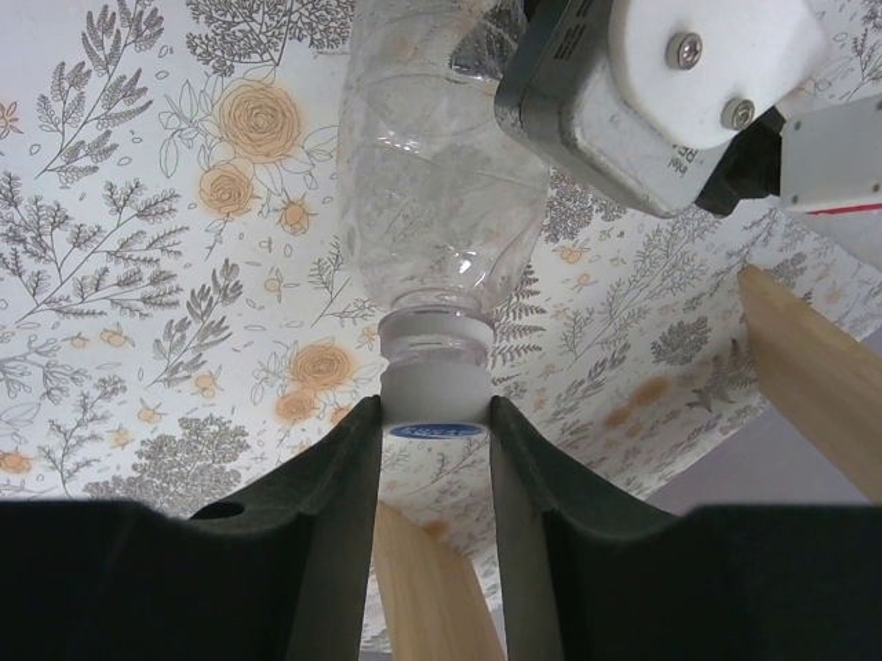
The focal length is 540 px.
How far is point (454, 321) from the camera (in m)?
0.13
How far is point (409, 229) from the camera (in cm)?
13.7
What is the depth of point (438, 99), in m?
0.14
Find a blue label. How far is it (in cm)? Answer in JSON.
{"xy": [445, 430], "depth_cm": 13.2}
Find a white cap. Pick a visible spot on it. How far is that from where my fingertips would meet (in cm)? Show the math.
Where the fingertips would meet: at (436, 406), depth ~ 14.9 cm
White cap: at (436, 398), depth ~ 12.6 cm
Ahead = object depth - fingertip depth = 12.6 - 14.9 = -2.3 cm
Right of the fingertips ~ 0.0 cm
Down from the fingertips ~ -0.5 cm
Total distance = sqrt(ahead**2 + right**2 + down**2) = sqrt((-2.3)**2 + 0.0**2 + (-0.5)**2) = 2.4 cm
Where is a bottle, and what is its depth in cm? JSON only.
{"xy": [443, 196], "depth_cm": 13.8}
